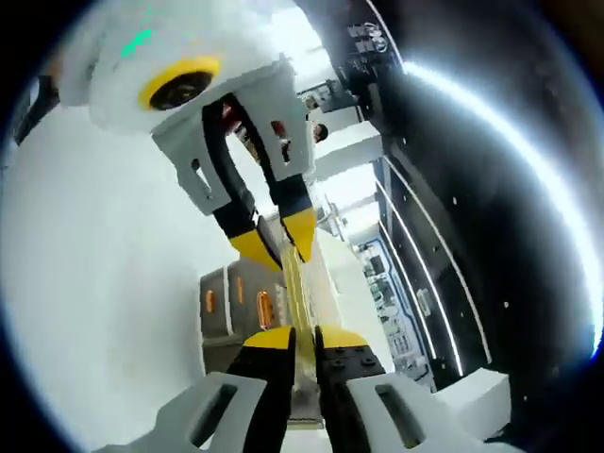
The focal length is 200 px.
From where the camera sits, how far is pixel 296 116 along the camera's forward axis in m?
0.091

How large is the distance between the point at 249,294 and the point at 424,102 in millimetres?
3030

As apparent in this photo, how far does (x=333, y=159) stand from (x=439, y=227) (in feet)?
8.557

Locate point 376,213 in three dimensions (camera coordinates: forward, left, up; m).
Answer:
(5.267, -1.951, 0.552)

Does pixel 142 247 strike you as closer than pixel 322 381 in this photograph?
No

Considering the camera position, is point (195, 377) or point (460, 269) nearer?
point (195, 377)

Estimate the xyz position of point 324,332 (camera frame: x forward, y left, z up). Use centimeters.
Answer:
(9.5, -1.0, -5.2)

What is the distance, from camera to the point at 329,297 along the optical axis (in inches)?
8.28

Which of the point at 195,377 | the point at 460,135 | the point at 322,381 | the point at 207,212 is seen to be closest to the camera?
the point at 322,381

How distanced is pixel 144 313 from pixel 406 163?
4059 millimetres

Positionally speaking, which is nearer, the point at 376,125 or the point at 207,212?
the point at 207,212

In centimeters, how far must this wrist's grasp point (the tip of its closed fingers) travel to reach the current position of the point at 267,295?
6.5

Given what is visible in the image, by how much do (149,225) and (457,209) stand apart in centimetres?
320.7

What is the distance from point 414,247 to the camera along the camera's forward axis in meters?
4.306

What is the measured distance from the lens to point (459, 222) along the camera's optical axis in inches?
91.62

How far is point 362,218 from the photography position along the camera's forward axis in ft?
17.486

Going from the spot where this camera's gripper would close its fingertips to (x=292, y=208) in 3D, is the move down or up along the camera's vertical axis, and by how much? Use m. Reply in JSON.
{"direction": "up", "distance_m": 0.070}

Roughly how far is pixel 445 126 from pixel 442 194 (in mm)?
1135

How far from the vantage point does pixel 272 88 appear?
7.9cm

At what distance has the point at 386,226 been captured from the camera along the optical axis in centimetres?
522.2

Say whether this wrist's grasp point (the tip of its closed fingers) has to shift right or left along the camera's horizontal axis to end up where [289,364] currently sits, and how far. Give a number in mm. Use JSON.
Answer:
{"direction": "left", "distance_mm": 18}

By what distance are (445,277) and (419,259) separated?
1.108m

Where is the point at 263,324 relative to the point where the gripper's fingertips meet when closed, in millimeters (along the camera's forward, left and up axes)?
(26, 46, -21)

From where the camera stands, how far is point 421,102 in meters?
1.979

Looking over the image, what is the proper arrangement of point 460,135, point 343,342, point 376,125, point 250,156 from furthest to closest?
point 376,125
point 460,135
point 250,156
point 343,342

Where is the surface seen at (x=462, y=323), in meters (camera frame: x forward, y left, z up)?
(2.673, -3.056, -1.741)

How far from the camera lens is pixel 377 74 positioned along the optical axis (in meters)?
0.641
